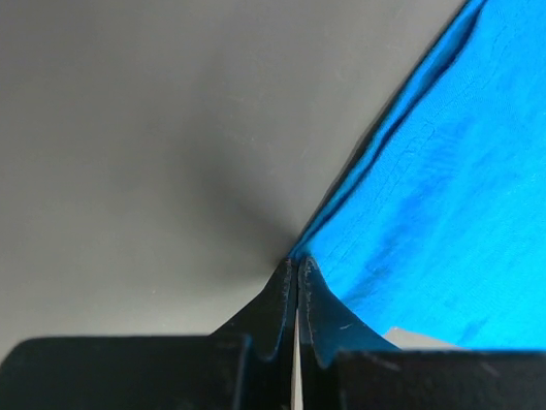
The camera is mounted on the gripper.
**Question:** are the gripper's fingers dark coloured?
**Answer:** yes, they're dark

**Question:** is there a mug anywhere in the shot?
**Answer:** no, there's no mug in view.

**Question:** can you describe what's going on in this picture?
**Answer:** a dark gripper at the bottom of the view has its tips at the corner of a bright blue cloth. the cloth lies on a plain greyish surface, and there's a soft shadow on the surface nearby.

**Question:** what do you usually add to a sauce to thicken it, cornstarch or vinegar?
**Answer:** cornstarch

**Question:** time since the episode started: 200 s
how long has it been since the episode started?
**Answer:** 200 seconds

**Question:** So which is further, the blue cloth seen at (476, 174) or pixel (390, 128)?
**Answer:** the blue cloth seen at (476, 174)

